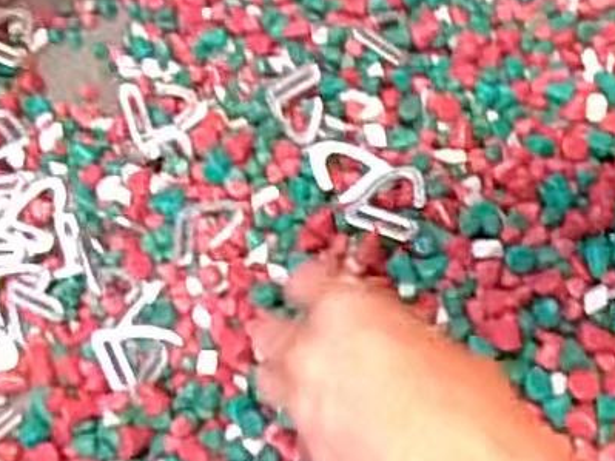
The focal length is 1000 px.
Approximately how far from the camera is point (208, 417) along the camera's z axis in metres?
0.49

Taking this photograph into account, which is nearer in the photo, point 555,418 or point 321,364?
point 321,364

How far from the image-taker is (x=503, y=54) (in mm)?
571

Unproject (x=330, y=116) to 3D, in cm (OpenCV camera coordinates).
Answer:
(1.3, -6.3, 54.7)

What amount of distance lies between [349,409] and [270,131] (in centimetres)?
22.7

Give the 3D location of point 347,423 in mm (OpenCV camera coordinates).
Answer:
(14, 66, 347)

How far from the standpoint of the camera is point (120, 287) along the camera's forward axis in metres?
0.54

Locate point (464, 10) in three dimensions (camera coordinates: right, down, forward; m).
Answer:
(0.097, -0.135, 0.602)

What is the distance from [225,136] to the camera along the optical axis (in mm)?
554

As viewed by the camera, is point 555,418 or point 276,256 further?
point 276,256

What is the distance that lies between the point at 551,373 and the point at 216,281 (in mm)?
173

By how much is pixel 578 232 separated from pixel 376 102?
0.459 ft

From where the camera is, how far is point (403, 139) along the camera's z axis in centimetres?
53.1

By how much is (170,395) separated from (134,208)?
0.345ft

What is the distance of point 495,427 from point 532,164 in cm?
21.1

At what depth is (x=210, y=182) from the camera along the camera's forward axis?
1.780 ft

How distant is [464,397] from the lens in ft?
1.08

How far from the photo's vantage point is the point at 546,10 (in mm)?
600

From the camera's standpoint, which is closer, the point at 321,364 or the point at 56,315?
the point at 321,364

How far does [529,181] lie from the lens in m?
0.49

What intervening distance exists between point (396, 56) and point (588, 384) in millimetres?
223

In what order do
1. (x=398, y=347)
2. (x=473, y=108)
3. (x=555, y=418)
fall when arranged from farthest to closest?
(x=473, y=108)
(x=555, y=418)
(x=398, y=347)

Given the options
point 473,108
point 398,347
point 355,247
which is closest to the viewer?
point 398,347
